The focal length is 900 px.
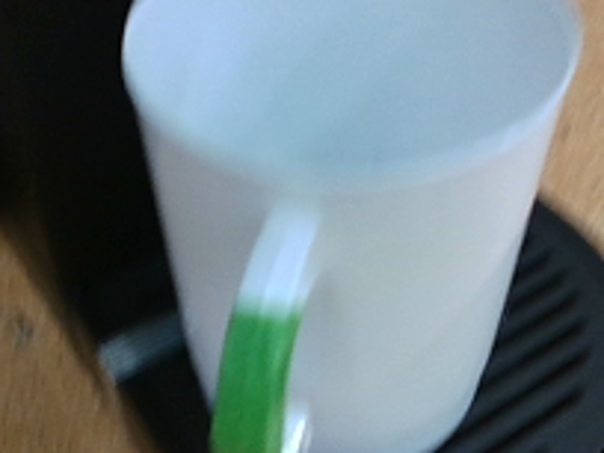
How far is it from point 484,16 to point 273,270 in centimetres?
7.2

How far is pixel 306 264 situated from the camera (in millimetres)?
129

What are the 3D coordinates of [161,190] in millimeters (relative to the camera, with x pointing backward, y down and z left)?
(-153, -6, 24)

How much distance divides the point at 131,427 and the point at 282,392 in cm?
9.5

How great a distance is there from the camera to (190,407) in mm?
198

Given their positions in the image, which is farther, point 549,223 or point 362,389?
point 549,223

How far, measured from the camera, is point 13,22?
0.170 meters

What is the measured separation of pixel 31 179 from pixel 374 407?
9.0cm

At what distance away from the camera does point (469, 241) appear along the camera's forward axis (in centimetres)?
14.2

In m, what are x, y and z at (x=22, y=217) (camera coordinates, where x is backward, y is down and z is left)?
(-0.224, -0.002, 0.069)

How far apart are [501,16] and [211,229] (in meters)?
0.066

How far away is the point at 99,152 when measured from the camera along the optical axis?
0.651 ft

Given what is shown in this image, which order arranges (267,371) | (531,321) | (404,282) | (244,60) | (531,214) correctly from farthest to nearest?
(531,214) > (531,321) > (244,60) > (404,282) > (267,371)

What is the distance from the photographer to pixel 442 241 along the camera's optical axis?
138mm

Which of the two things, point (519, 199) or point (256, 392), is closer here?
point (256, 392)

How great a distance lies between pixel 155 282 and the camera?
0.726ft

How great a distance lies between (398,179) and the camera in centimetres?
12.6

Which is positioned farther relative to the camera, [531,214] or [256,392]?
[531,214]

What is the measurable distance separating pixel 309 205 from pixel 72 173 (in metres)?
0.087

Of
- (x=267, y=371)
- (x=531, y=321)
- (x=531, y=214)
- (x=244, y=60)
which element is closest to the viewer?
(x=267, y=371)

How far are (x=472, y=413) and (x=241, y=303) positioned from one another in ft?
0.303

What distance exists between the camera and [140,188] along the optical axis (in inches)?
8.29

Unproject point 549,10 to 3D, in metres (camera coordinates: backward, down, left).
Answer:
(-0.153, -0.036, -0.041)
